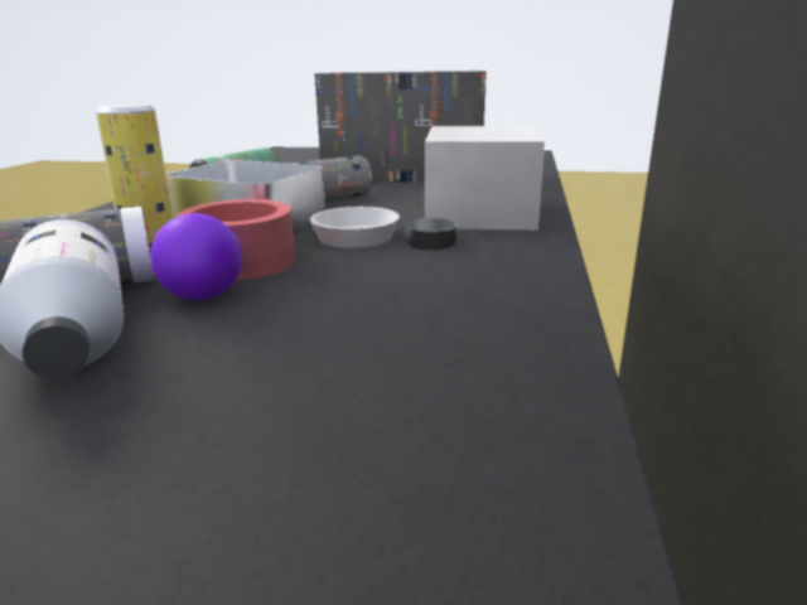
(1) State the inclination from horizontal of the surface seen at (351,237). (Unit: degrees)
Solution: 70
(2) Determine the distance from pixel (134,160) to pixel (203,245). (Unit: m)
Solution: 0.199
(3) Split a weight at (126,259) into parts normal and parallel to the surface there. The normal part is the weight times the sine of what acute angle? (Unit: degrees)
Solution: 4
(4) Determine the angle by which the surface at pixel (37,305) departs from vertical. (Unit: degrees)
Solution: 52
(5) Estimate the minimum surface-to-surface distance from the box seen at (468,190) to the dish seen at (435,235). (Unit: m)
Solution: 0.028
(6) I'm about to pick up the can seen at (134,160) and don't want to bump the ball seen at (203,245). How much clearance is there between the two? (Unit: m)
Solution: 0.135
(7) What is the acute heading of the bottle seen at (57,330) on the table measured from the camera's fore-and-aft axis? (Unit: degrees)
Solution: 26
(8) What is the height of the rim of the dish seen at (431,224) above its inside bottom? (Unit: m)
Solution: 0.016
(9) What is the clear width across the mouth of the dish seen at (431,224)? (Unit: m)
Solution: 0.049
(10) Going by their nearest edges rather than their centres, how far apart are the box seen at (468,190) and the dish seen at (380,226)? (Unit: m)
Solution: 0.033
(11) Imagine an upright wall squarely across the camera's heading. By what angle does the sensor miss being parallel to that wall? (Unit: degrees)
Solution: 22
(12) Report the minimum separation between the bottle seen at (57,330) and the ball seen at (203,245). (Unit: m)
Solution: 0.023
